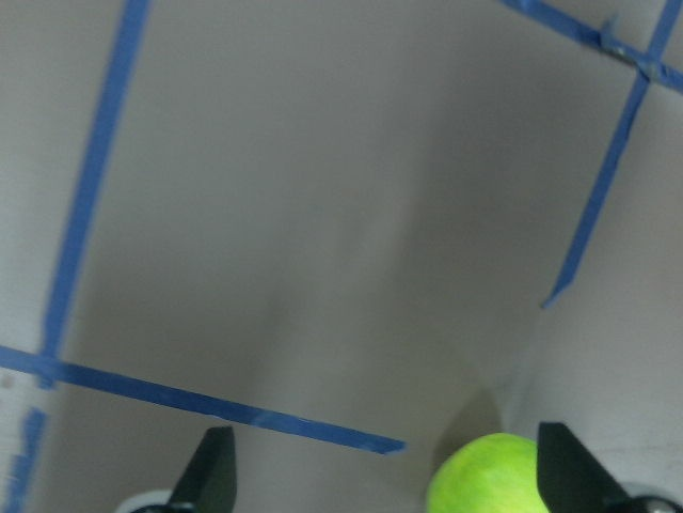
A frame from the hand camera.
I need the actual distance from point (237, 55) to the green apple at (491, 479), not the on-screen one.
244 millimetres
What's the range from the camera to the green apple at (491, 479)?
258 millimetres
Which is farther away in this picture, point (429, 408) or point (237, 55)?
Point (429, 408)
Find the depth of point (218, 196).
233 millimetres
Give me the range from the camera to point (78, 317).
231 millimetres
